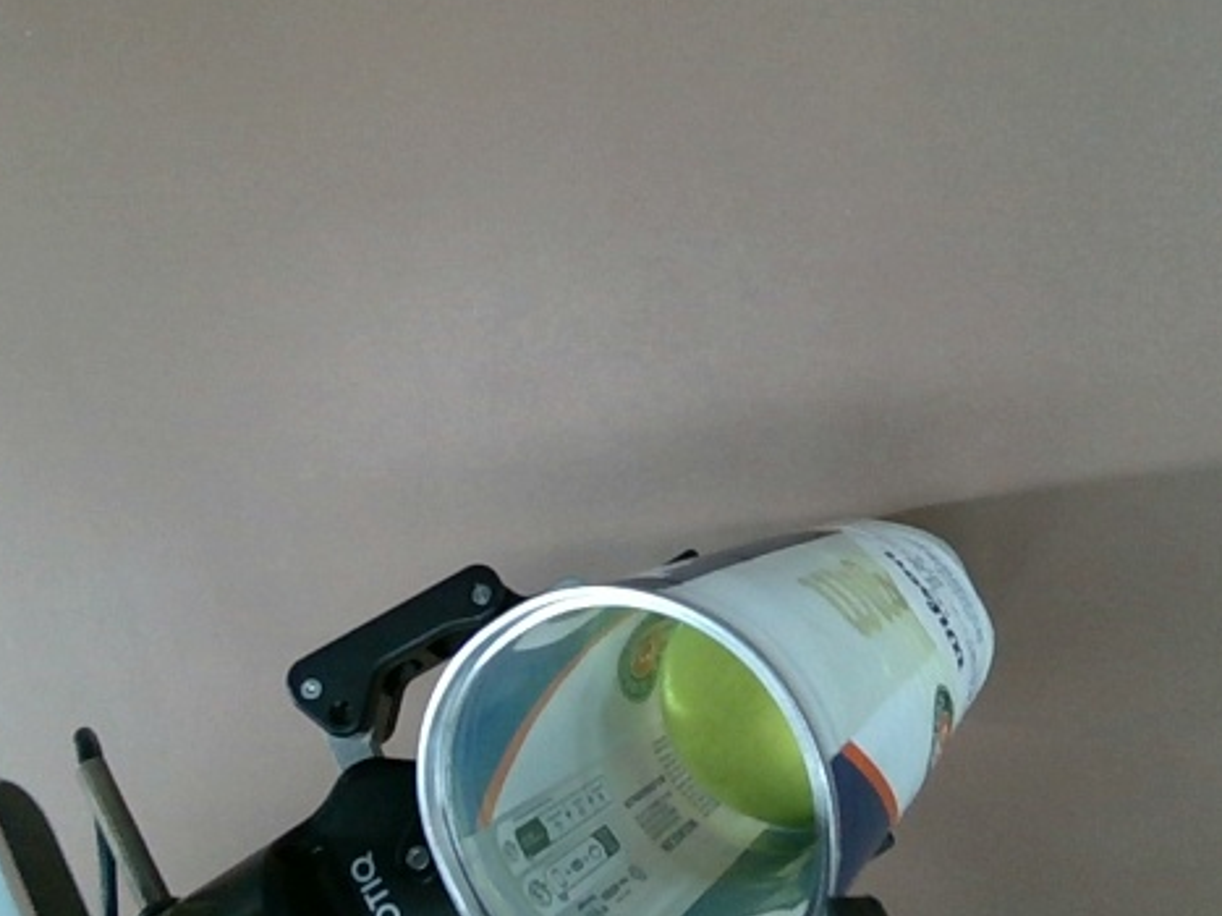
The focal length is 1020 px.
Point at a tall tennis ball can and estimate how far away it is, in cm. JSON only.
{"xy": [673, 755], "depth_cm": 24.8}
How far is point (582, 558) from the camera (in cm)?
41.3
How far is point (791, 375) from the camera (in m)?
0.351
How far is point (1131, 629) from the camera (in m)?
0.313
